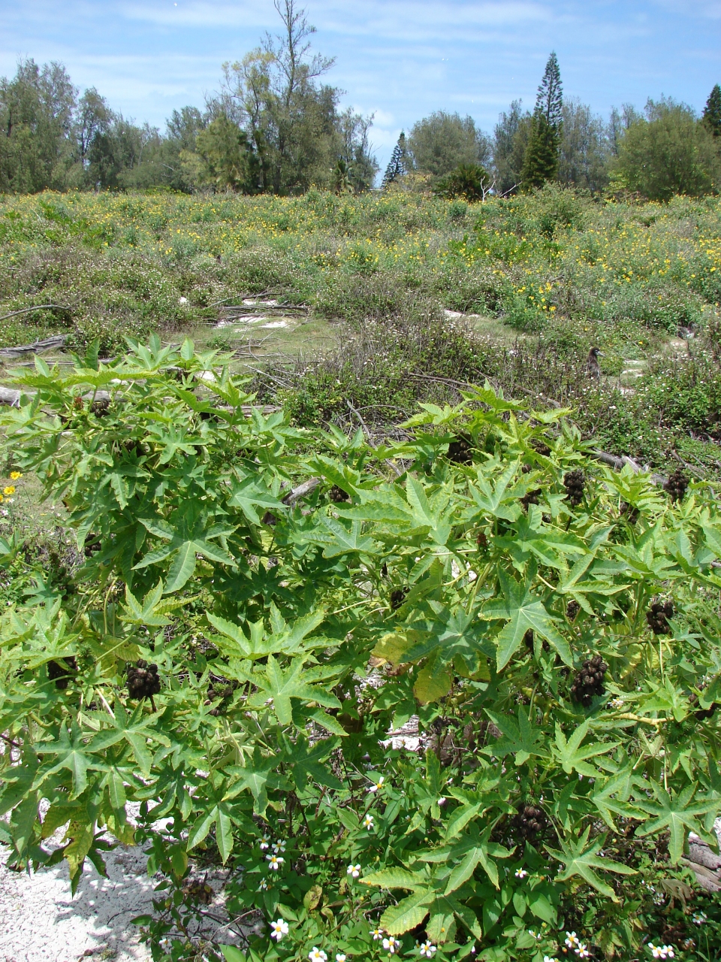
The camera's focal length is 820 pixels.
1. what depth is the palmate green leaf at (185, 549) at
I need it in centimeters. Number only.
187.7
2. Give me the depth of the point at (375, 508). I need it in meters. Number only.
1.792
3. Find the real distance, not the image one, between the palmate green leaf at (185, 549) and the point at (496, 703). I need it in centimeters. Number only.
81.9
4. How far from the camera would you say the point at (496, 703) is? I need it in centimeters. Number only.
195.1
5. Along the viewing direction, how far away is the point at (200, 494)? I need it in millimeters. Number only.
1950
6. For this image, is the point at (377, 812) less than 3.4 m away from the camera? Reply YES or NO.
YES
